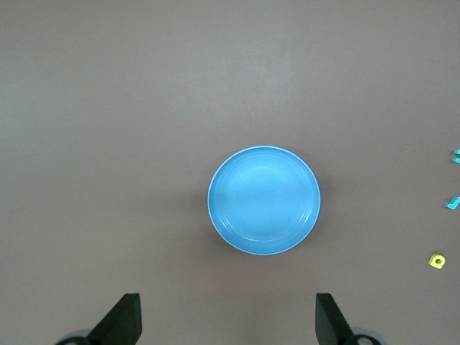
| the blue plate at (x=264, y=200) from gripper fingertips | 38 cm |
